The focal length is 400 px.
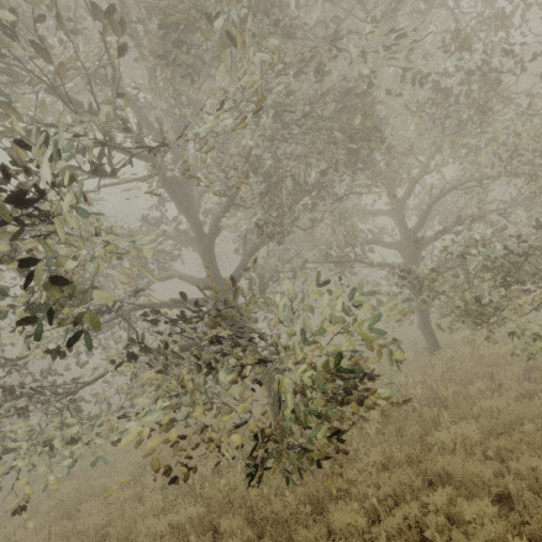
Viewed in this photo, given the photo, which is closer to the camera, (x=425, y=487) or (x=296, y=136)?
(x=425, y=487)

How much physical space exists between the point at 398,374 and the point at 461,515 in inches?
234

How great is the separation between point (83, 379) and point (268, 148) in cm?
633

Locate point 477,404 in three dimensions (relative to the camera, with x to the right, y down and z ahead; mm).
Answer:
(4440, 2885, 8073)

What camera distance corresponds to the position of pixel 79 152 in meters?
6.42

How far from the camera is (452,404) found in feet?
27.5

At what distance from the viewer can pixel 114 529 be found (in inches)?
310

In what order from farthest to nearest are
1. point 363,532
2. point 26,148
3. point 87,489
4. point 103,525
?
point 87,489 > point 103,525 > point 363,532 > point 26,148

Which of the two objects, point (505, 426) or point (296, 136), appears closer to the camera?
point (505, 426)

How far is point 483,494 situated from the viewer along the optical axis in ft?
16.8

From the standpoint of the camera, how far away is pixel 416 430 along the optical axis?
265 inches

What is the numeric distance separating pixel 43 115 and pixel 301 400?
14.6 feet

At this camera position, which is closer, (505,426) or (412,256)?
(505,426)

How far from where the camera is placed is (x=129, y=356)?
6.11m

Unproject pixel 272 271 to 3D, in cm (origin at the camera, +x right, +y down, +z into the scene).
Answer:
(5, 6, 1057)

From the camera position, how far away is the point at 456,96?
8568 mm

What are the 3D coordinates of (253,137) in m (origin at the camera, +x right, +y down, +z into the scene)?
(-0.31, -2.46, 7.87)

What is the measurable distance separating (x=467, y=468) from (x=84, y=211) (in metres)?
5.67

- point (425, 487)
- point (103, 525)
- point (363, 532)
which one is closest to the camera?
point (363, 532)

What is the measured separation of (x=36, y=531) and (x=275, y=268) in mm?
9479

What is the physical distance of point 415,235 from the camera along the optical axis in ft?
38.3

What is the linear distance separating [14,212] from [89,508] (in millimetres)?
8723

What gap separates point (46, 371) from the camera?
332 inches
